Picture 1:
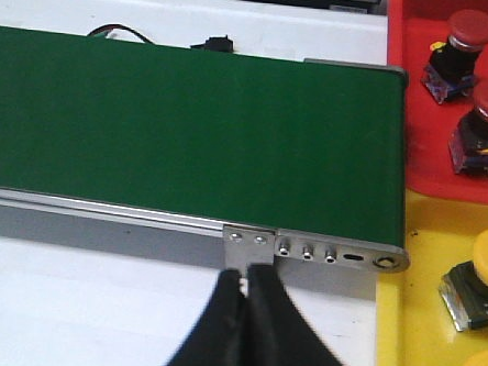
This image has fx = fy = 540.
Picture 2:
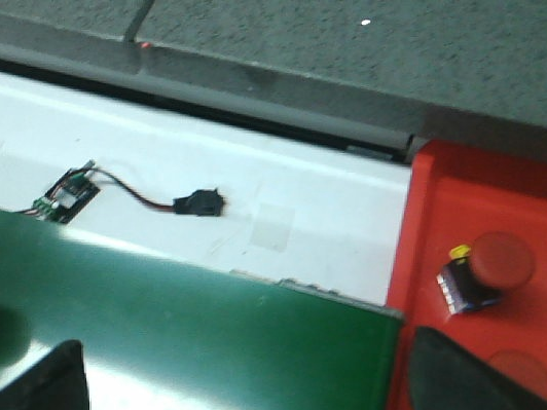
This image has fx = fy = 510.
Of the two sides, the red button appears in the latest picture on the right.
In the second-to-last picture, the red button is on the right.
